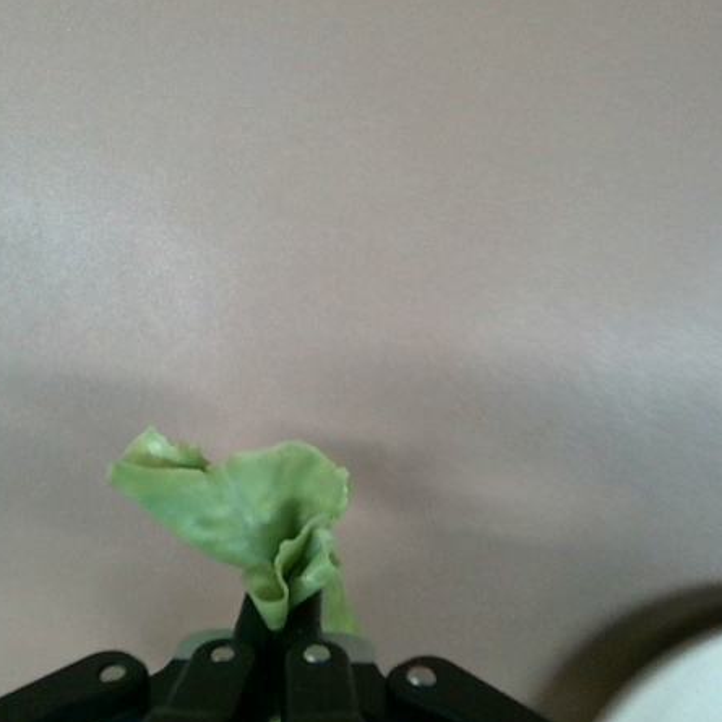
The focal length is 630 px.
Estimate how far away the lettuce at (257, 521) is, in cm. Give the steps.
Physical size: about 3.5 cm
Edge pixels: (222, 560), (320, 453)
Apparent size = sqrt((320 - 222)^2 + (560 - 453)^2) = 145 px
Depth = focal length * physical size / apparent size = 630 * 3.5 / 145 = 15.2 cm
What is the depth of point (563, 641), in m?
0.260
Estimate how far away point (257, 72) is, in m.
0.236
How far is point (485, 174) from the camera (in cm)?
24.1
